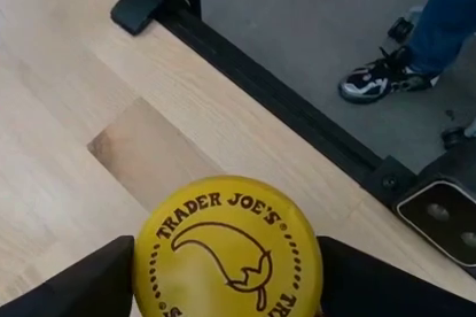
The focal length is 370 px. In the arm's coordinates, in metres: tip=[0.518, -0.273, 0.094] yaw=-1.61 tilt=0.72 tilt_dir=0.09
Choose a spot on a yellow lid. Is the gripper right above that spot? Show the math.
Yellow lid: at (228, 262)
Spot straight below the gripper: (226, 257)
Gap right in the image ≈ 0.001 m
Gap up in the image ≈ -0.005 m
Image right, in the arm's axes = (cos(yaw), sin(yaw)) = (cos(-1.61), sin(-1.61)) = (-0.039, -0.999)
Image up, in the arm's axes = (-sin(yaw), cos(yaw)) = (0.999, -0.039)
Move = gap right × image right + gap up × image up = 0.001 × (-0.039, -0.999) + (-0.005) × (0.999, -0.039) = (-0.005, -0.001) m
Target = tip + move = (0.518, -0.273) + (-0.005, -0.001) = (0.513, -0.274) m
Distance to move = √((-0.005)² + (-0.001)²) = 0.005 m
Lined up (within 0.02 m)? 0.005 < 0.02, so yes
